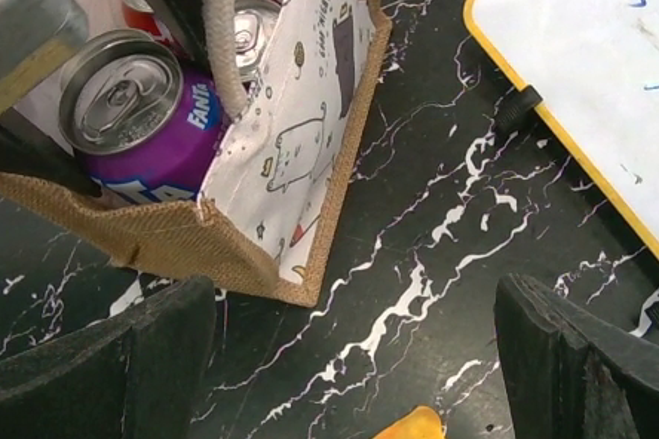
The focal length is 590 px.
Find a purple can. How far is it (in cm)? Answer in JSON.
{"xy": [143, 123], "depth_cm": 22.3}
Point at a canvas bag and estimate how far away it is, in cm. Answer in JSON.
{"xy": [256, 235], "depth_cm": 28.2}
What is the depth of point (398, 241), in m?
0.37
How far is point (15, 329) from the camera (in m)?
0.37
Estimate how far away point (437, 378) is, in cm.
33.6
